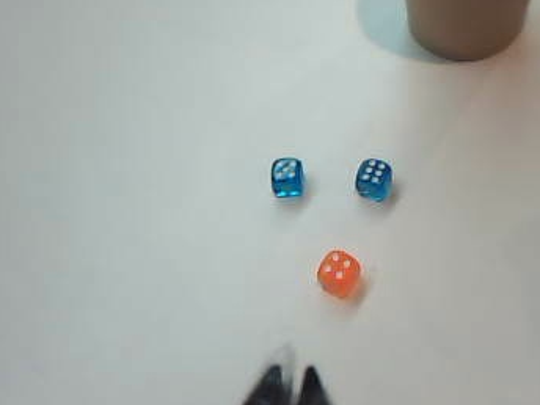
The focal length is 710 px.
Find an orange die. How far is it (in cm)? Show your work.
Position in the image: (341, 275)
Edges: (332, 297), (347, 254)
Size in pixels = √((347 − 332)² + (297 − 254)²) = 46 px
Actual size ≈ 1.6 cm
Depth = focal length × actual size ÷ size in pixels = 710 × 1.6 ÷ 46 = 24.7 cm
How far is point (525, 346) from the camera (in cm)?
24.1
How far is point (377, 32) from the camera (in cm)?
33.3
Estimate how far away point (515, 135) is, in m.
0.293
